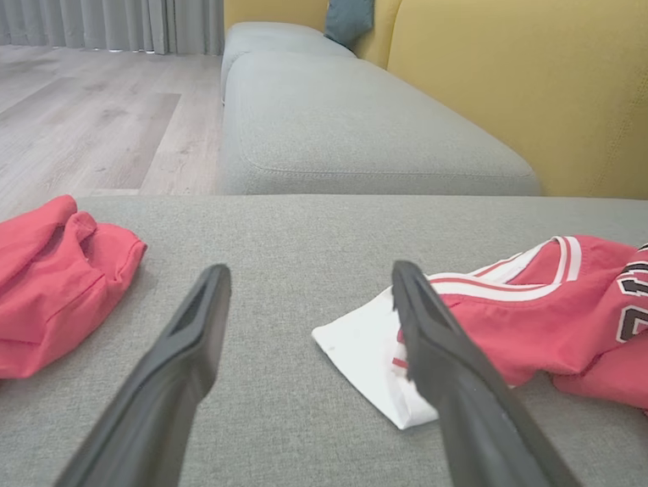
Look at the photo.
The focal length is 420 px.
what is distance of the spot at pixel (x=395, y=237) to the camera
Measure in cm. Return JSON.
=> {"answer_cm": 40.2}
What is the distance between the camera and the spot at pixel (x=600, y=263)? Measure in cm. Return JSON.
=> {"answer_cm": 32.2}
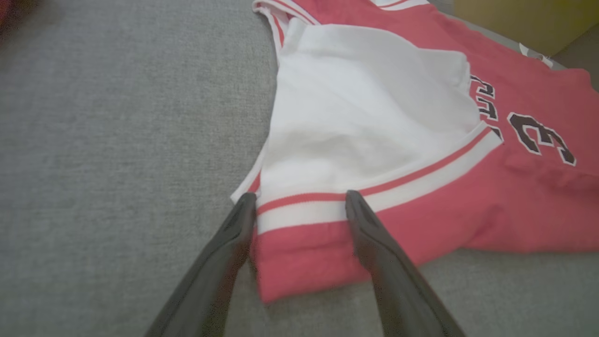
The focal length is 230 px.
what is distance of the spot at pixel (x=469, y=316) to the camera
Measure in cm. Return JSON.
=> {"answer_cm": 11.3}
What is the distance between the camera and the spot at pixel (x=534, y=150)? Measure in cm. Return JSON.
=> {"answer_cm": 17.4}
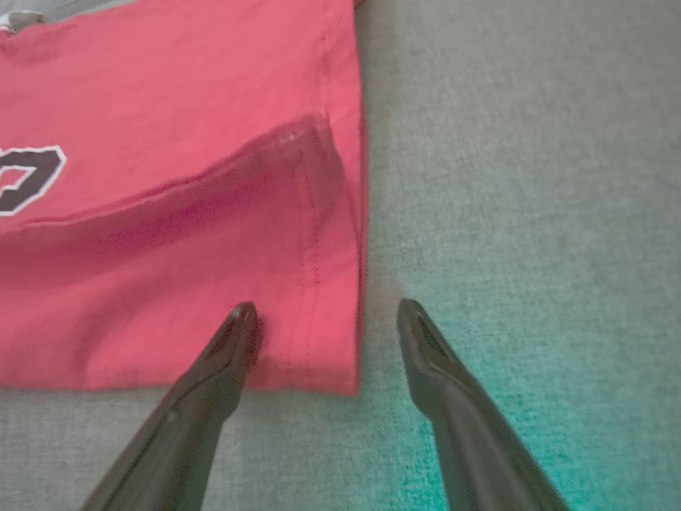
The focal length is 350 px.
what is distance of the spot at pixel (x=665, y=109) to the camera
Measure in cm. Return JSON.
=> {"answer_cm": 12.8}
What is the distance between the camera and the spot at pixel (x=345, y=284)? Measure in cm. Return JSON.
=> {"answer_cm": 10.7}
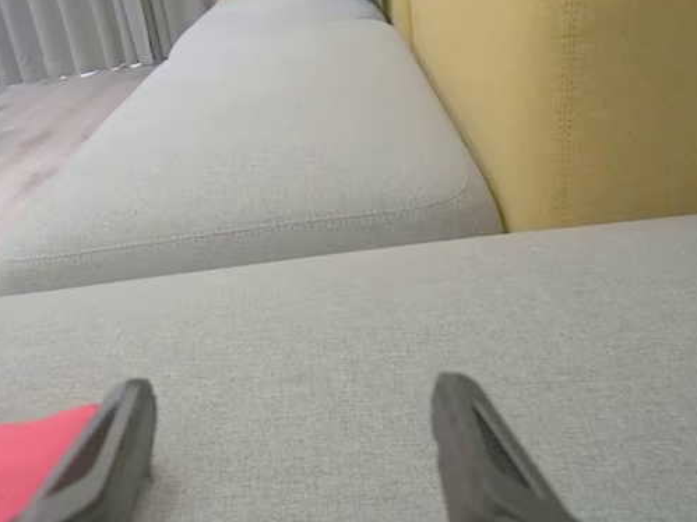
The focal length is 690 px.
what is distance of the spot at pixel (x=88, y=95) to the camera
Measure in cm. Return JSON.
=> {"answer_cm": 321.8}
What is the distance between the camera and the spot at pixel (x=298, y=242)? Measure in cm. Return JSON.
=> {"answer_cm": 68.8}
